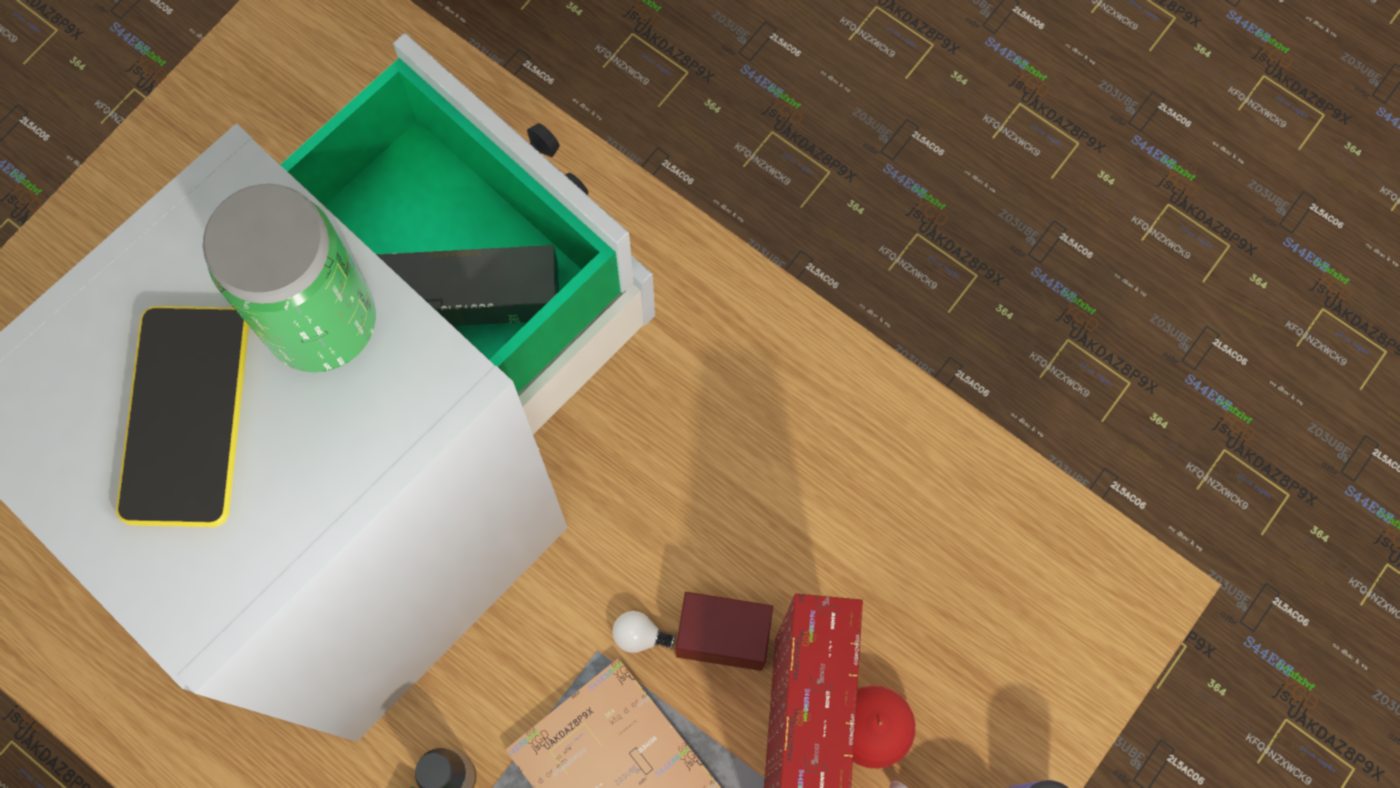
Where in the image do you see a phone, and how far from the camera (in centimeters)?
(183,417), 101.8 centimeters

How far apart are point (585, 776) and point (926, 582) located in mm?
375

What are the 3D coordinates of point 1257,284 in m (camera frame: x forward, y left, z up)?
(2.366, -0.849, 0.167)

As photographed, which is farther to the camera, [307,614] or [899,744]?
[899,744]

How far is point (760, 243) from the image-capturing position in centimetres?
237.7

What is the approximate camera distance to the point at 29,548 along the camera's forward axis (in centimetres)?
150.8

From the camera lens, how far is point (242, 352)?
3.383ft

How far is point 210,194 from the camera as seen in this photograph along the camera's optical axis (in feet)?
3.511

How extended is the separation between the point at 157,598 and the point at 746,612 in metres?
0.588

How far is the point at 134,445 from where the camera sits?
1012 millimetres

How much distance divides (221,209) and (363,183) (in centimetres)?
29.9

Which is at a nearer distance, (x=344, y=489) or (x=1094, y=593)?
(x=344, y=489)

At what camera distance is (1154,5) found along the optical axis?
98.28 inches

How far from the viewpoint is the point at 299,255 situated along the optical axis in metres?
0.901

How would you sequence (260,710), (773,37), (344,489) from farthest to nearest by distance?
(773,37), (260,710), (344,489)

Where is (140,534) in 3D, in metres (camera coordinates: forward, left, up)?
(1.004, 0.362, -0.091)

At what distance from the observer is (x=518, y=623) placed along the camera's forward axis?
149.2 centimetres

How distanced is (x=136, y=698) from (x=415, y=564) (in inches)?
18.28

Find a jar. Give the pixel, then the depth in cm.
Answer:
(289, 277), 89.7 cm
